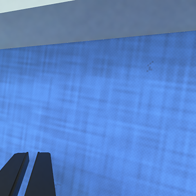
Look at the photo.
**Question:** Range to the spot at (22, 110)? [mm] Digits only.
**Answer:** 124

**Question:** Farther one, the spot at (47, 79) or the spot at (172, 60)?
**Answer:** spot at (47, 79)

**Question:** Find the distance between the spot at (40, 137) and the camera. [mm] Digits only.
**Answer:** 119

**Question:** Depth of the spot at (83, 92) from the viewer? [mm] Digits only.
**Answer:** 110

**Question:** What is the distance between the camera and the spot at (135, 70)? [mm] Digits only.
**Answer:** 101

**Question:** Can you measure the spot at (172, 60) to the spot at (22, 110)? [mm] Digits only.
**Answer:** 71

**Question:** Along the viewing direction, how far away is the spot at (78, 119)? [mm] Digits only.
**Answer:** 111

